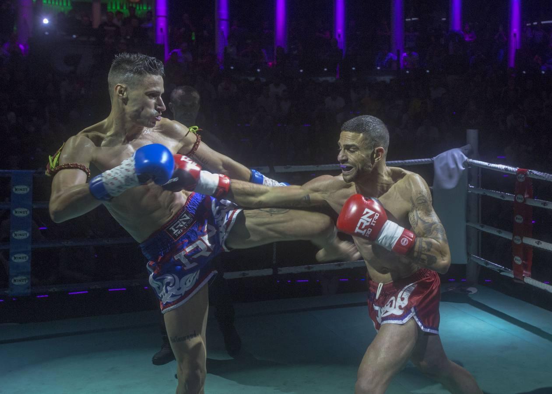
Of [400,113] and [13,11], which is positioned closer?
[400,113]

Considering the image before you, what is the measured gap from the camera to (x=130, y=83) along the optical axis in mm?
2494

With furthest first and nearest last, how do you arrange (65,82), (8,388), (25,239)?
(65,82) → (25,239) → (8,388)

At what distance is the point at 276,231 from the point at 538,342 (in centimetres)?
230

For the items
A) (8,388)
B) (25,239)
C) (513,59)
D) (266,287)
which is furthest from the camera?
(513,59)

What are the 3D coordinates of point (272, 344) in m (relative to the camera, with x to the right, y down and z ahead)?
(-0.02, 0.97, 3.93)

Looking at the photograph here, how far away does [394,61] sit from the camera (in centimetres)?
1230

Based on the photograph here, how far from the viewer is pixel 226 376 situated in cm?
347

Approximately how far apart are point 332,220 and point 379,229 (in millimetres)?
372

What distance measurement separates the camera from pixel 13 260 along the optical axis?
4.16 m

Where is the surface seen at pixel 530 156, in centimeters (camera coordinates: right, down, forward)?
(300, -48, 703)

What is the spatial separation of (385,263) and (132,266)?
3.07m

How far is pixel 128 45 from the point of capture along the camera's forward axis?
341 inches

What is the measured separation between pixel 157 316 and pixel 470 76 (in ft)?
26.6

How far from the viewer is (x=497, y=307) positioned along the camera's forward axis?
4.58 metres

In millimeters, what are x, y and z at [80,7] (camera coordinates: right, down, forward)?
(-6239, -6064, 19016)

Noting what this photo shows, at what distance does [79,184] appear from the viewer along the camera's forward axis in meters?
2.27

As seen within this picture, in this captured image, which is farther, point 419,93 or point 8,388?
point 419,93

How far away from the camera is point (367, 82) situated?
984 cm

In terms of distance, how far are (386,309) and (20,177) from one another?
285 cm

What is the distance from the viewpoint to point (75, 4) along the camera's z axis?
731 inches

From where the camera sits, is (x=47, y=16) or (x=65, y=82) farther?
(x=47, y=16)

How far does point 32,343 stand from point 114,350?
61 centimetres
